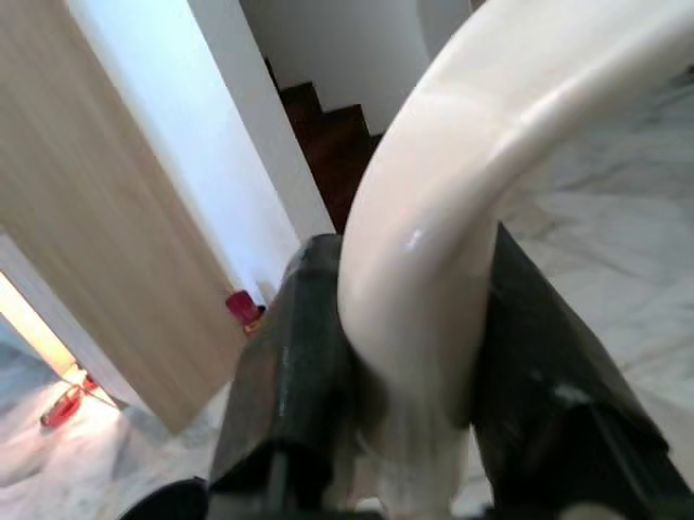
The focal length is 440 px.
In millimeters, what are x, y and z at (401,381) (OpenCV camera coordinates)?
(7, 19, 62)

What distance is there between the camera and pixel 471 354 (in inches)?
2.48

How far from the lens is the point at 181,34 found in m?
0.941

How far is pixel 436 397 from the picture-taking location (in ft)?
0.212

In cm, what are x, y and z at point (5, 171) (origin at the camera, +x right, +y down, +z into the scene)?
(-76.5, -17.5, 96.7)

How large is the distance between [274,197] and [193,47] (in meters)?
0.369

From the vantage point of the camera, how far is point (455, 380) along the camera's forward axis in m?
0.064

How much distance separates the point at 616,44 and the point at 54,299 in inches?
49.89

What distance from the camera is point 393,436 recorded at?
7.1cm

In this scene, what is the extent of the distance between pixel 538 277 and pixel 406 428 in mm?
32

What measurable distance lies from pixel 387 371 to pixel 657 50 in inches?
2.30

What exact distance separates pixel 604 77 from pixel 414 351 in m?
0.047

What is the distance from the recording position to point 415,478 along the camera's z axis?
0.079m

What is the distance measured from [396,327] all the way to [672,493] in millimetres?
51

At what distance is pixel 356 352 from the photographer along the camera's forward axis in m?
0.061

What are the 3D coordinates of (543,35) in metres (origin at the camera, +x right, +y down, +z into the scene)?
(0.029, -0.033, 0.066)

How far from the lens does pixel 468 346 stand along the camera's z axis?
0.062 meters

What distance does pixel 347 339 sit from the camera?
2.41 inches
